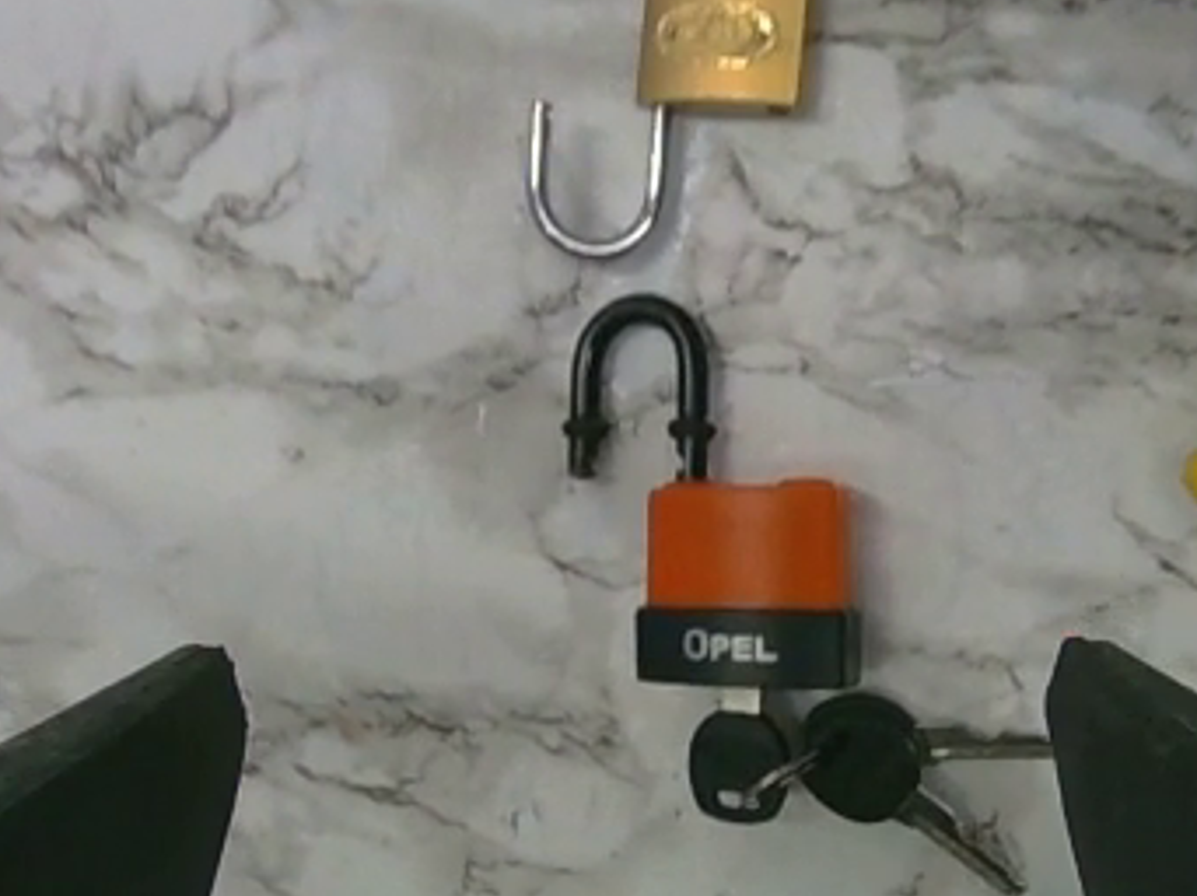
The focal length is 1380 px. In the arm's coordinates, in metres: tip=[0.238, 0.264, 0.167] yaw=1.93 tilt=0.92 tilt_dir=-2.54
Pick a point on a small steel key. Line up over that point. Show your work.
Small steel key: at (873, 750)
Where the gripper would land: (886, 593)
Error right in the image: about -0.001 m
Error up in the image: about -0.032 m
Image right, in the arm's axes = (cos(yaw), sin(yaw)) = (cos(1.93), sin(1.93)) = (-0.352, 0.936)
Image up, in the arm's axes = (-sin(yaw), cos(yaw)) = (-0.936, -0.352)
Move = error right * image right + error up * image up = -0.001 * (-0.352, 0.936) + (-0.032) * (-0.936, -0.352) = (0.030, 0.010) m
Goal = tip + move = (0.238, 0.264) + (0.030, 0.010) = (0.268, 0.274) m
Distance to move = sqrt(0.030^2 + 0.010^2) = 0.032 m
Lined up already (within 0.02 m)? 0.032 >= 0.02, so no
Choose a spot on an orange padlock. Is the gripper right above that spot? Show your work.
Orange padlock: at (747, 596)
Where the gripper would land: (886, 593)
Error right in the image: about -0.024 m
Error up in the image: about 0.001 m
Image right, in the arm's axes = (cos(yaw), sin(yaw)) = (cos(1.93), sin(1.93)) = (-0.352, 0.936)
Image up, in the arm's axes = (-sin(yaw), cos(yaw)) = (-0.936, -0.352)
Move = error right * image right + error up * image up = -0.024 * (-0.352, 0.936) + 0.001 * (-0.936, -0.352) = (0.008, -0.023) m
Goal = tip + move = (0.238, 0.264) + (0.008, -0.023) = (0.246, 0.241) m
Distance to move = sqrt(0.008^2 + (-0.023)^2) = 0.024 m
Lined up (within 0.02 m)? 0.024 >= 0.02, so no
